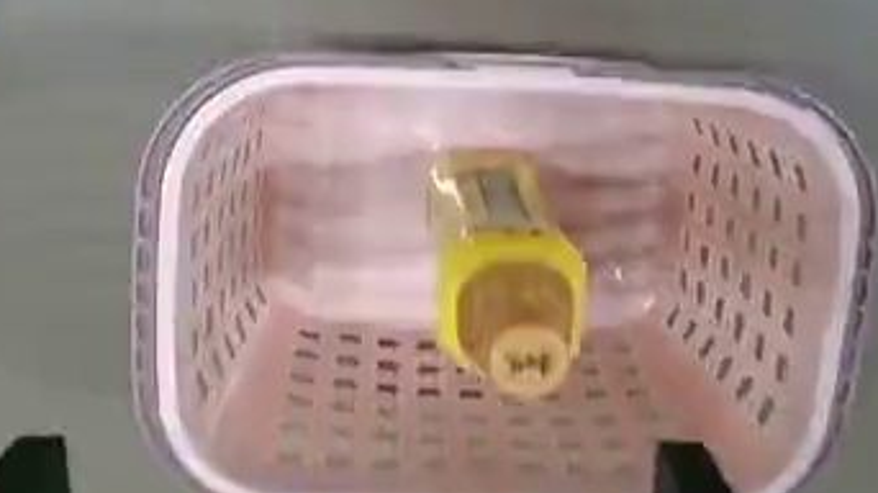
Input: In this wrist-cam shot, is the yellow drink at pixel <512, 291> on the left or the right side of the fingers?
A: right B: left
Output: A
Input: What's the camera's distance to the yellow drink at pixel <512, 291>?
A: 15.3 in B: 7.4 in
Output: A
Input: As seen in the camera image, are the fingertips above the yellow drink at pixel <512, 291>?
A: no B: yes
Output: A
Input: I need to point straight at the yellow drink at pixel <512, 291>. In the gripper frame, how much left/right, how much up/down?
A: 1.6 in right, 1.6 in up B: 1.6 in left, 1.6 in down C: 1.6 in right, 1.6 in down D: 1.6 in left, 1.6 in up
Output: C
